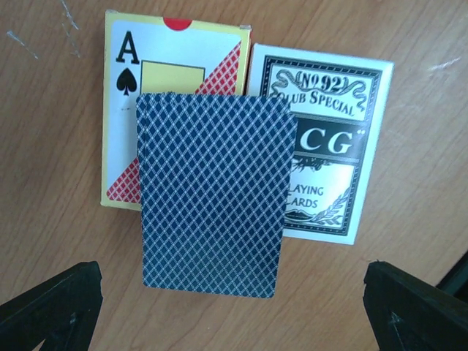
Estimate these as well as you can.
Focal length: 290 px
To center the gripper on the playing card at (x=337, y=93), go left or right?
Should be right.
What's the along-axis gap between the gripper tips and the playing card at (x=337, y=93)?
Estimated 6.2 centimeters.
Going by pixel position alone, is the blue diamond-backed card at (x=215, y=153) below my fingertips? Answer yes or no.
No.
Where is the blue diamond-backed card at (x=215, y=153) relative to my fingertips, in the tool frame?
The gripper should go 0.8 centimeters left, 3.0 centimeters up and 4.0 centimeters forward.
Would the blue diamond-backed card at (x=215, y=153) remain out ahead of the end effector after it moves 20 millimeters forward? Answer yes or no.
yes
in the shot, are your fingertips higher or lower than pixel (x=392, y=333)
In the shot, the fingertips appear higher than pixel (x=392, y=333).
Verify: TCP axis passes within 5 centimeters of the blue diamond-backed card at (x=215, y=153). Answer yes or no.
yes
